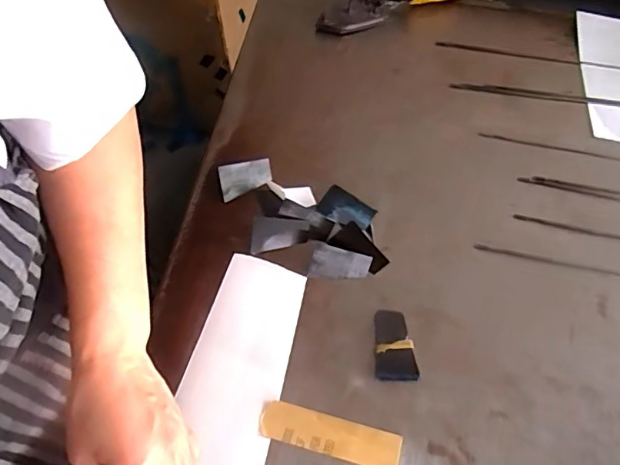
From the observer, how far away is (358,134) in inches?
24.56

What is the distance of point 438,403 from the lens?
0.472 meters

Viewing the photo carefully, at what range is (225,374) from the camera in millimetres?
487

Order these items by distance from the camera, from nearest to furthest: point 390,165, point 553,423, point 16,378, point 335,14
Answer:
point 16,378 → point 553,423 → point 390,165 → point 335,14

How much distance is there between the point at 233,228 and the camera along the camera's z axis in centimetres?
55.6

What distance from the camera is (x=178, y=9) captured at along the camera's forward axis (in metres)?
1.283

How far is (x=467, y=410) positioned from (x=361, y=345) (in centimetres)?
11.4

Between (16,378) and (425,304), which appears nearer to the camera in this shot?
(16,378)

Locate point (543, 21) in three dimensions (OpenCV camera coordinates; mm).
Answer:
(354, -321, 729)

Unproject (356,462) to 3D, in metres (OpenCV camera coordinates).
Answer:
(0.041, 0.199, 0.447)

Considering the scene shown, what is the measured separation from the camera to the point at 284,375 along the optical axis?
48.1 centimetres

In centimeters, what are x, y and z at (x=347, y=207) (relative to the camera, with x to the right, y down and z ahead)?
(4.2, -2.9, 55.0)

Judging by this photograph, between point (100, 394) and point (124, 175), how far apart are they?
6.01 inches

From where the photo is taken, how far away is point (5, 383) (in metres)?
0.385

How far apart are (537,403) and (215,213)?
382mm

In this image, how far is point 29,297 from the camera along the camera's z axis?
0.345 metres

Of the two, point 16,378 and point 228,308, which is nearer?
point 16,378

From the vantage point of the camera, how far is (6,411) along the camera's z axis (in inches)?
15.62

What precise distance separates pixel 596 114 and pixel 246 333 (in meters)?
0.542

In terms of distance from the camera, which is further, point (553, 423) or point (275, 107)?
point (275, 107)

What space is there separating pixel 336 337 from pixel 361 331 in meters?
0.025

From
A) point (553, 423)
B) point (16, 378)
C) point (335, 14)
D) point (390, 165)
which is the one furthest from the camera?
point (335, 14)

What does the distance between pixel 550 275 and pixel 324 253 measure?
9.71 inches
